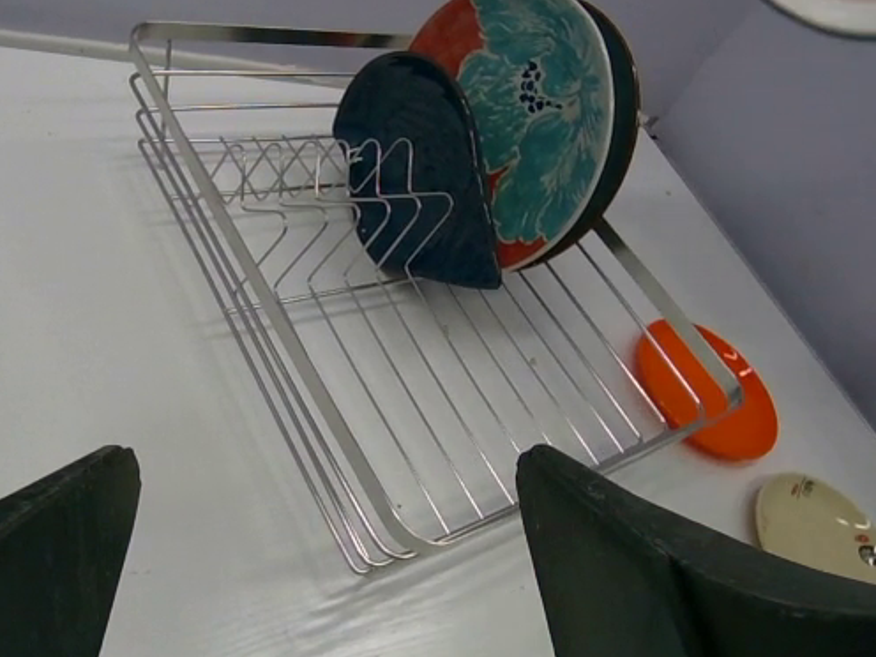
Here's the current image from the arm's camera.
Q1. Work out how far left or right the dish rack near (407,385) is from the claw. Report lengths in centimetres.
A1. right: 4.6

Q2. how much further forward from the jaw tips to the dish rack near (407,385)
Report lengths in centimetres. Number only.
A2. 23.8

